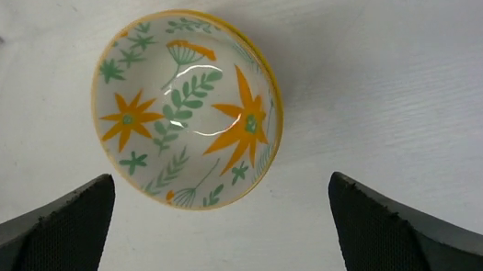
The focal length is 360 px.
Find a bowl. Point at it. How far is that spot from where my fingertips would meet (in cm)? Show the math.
Where the fingertips would meet: at (222, 173), depth ≈ 14.9 cm
Bowl: at (188, 107), depth ≈ 25.4 cm
Forward = object depth - fingertip depth = 25.4 - 14.9 = 10.5 cm
Right of the fingertips ≈ -2.5 cm
Down from the fingertips ≈ -3.3 cm
Total distance = sqrt(forward^2 + right^2 + down^2) = sqrt(10.5^2 + (-2.5)^2 + (-3.3)^2) = 11.3 cm
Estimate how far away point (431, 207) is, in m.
0.249
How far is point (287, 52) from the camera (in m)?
0.243
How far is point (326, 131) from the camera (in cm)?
25.3
